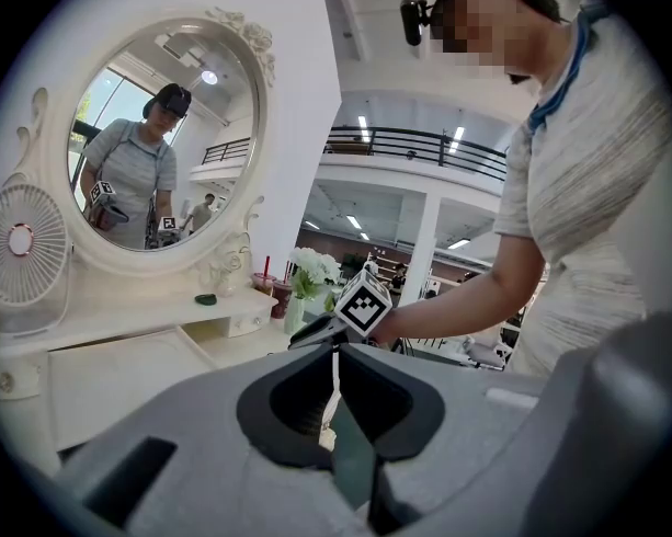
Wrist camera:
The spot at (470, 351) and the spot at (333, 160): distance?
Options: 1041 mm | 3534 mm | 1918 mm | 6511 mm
3534 mm
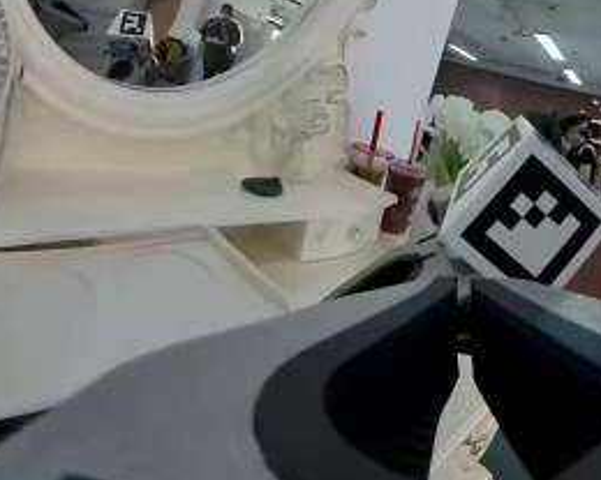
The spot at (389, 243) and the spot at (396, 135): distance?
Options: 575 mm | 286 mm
286 mm
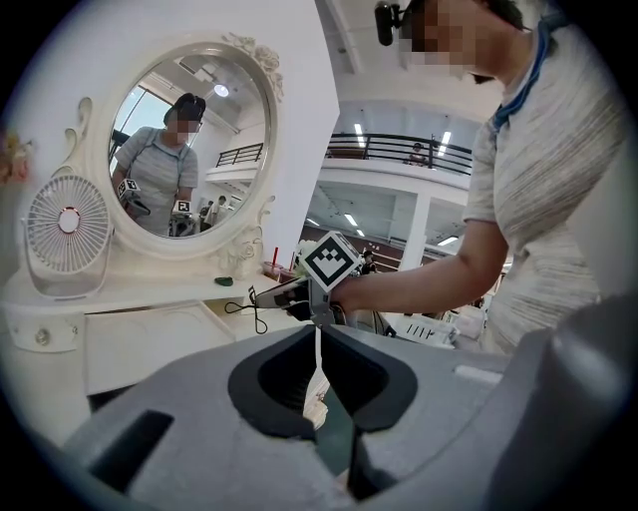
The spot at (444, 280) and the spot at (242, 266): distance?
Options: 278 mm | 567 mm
567 mm
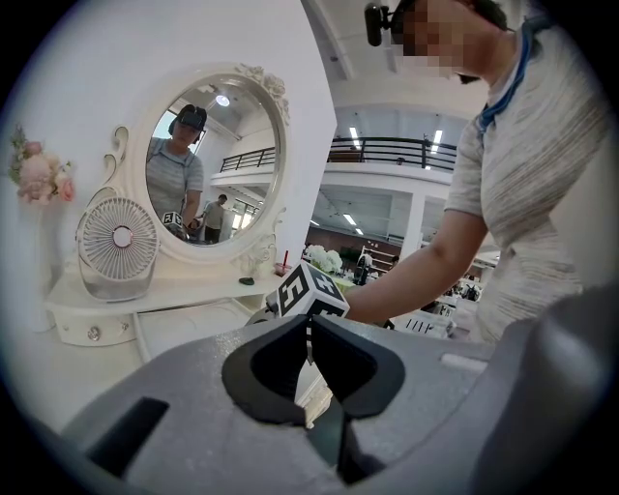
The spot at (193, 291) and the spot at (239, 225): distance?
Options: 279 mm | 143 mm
279 mm
